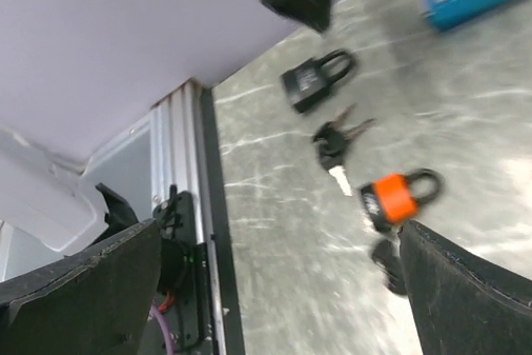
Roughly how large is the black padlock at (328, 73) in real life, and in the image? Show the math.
Physical size ~ 9.0 cm
Edges: (287, 96), (355, 60)
Apparent size = sqrt((355 - 287)**2 + (96 - 60)**2) = 77 px
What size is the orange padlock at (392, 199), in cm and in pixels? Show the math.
Physical size ~ 7.4 cm
Edges: (367, 213), (440, 176)
Apparent size = sqrt((440 - 367)**2 + (213 - 176)**2) = 82 px
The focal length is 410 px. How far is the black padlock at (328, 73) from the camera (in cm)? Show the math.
Distance = focal length * physical size / apparent size = 410 * 9.0 / 77 = 47.9 cm
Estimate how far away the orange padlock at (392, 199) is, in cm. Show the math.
Distance = focal length * physical size / apparent size = 410 * 7.4 / 82 = 37.0 cm
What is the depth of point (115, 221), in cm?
41.4
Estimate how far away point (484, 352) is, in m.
0.08
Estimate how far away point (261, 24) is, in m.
0.59
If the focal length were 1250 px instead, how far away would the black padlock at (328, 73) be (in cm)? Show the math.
Distance = focal length * physical size / apparent size = 1250 * 9.0 / 77 = 146.1 cm
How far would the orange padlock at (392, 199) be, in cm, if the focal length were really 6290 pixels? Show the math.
Distance = focal length * physical size / apparent size = 6290 * 7.4 / 82 = 567.6 cm
